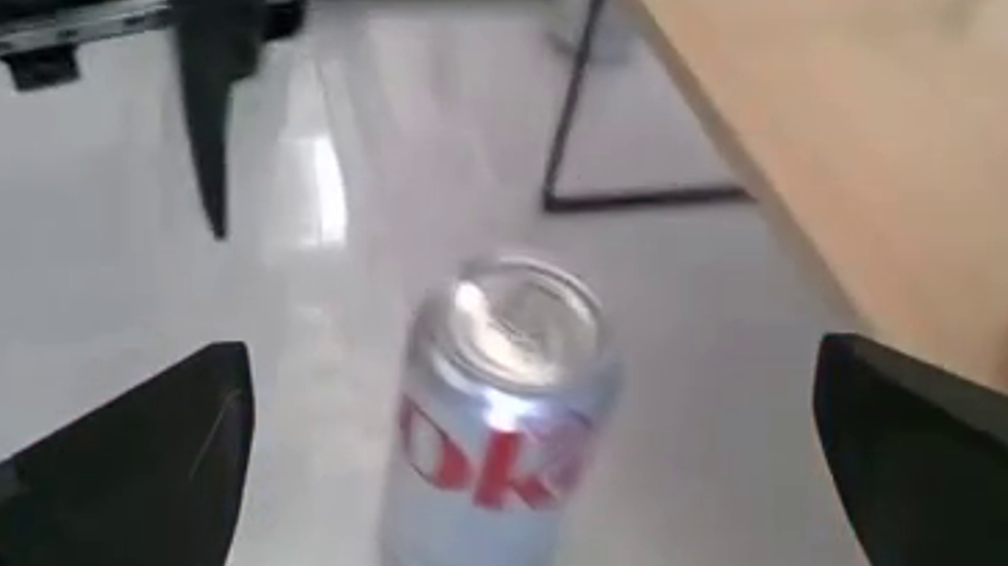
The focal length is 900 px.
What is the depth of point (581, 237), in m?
0.475
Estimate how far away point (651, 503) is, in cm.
36.3
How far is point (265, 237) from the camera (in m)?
0.450
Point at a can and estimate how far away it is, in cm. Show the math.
Position in the image: (498, 423)
Endpoints: (398, 399), (588, 462)
Apparent span = sqrt((588 - 398)^2 + (462 - 399)^2) = 200 px
True span ≈ 6.1 cm
Depth = focal length * true span / apparent span = 900 * 6.1 / 200 = 27.4 cm
